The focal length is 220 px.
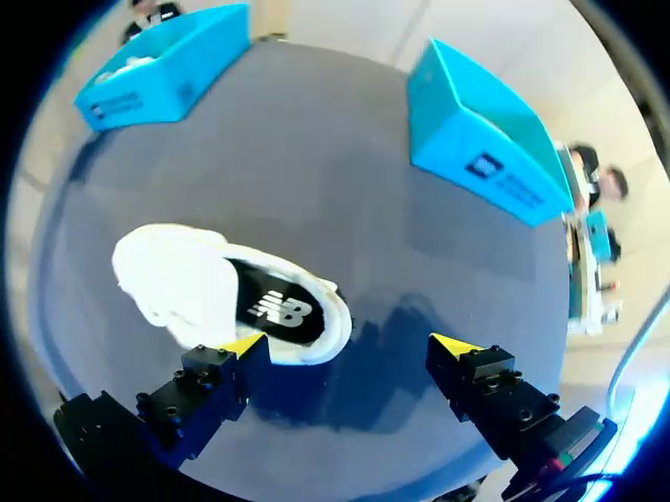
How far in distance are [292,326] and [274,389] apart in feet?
0.322

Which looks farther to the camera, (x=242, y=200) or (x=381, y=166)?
(x=381, y=166)

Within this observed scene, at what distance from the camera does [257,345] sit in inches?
3.89

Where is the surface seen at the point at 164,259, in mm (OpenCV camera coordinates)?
(-147, 2, 131)

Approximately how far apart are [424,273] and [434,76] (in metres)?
0.324

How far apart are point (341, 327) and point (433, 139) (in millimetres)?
273

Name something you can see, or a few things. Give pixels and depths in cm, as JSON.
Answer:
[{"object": "shoe", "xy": [225, 298], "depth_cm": 13.5}, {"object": "dark table", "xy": [345, 168], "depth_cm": 29.6}]

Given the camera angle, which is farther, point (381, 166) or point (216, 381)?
point (381, 166)

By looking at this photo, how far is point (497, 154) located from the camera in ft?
0.803

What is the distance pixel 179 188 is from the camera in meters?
0.229

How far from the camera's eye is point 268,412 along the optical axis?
210mm

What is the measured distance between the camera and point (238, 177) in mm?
254

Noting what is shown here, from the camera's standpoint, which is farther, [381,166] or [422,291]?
[381,166]

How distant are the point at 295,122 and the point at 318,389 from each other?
0.379m

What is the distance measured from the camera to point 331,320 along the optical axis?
0.514 ft

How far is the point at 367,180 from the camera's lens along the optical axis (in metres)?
0.301

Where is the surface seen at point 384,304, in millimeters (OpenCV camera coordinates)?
(45, 60, 273)

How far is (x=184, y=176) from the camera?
0.767ft
